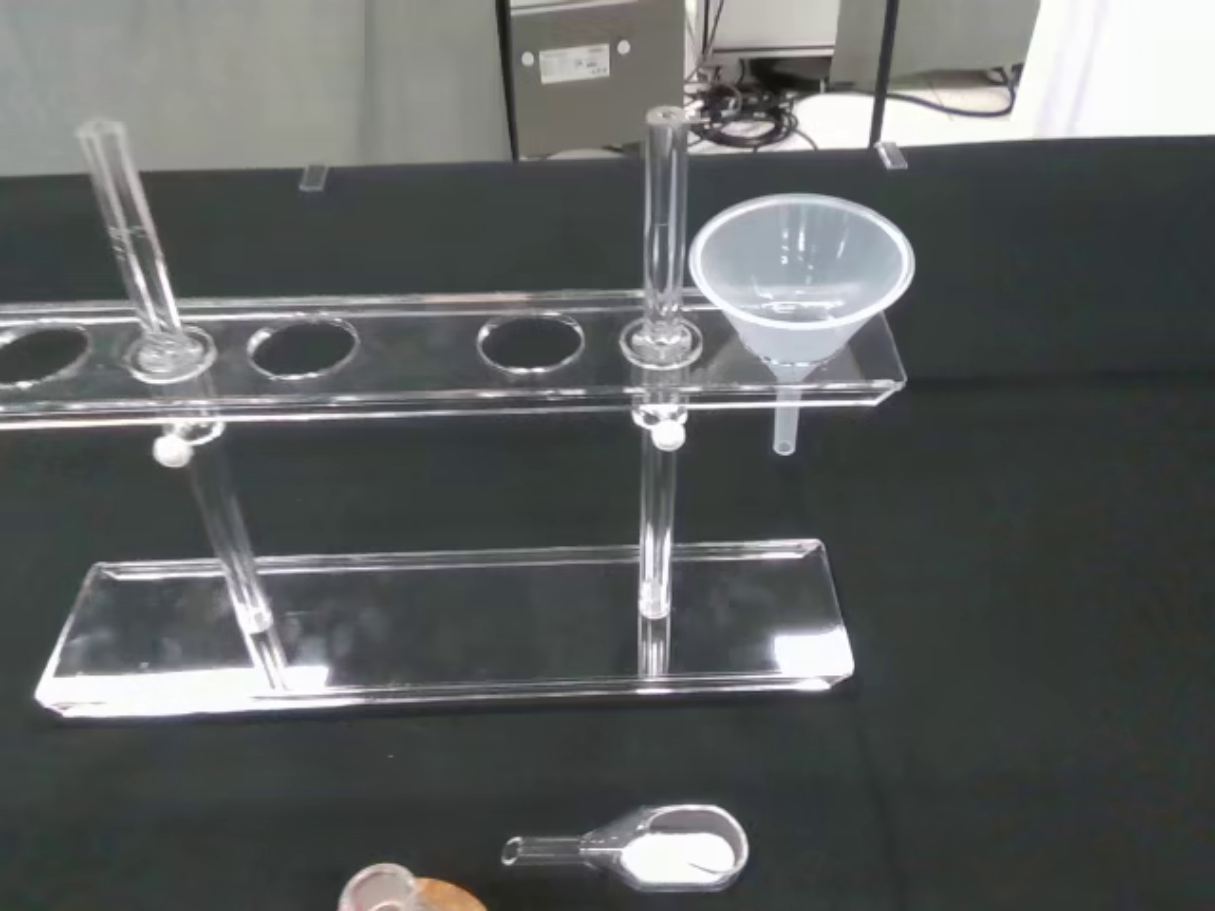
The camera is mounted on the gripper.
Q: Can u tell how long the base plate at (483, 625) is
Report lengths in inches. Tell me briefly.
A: Looks like 16.0 inches.
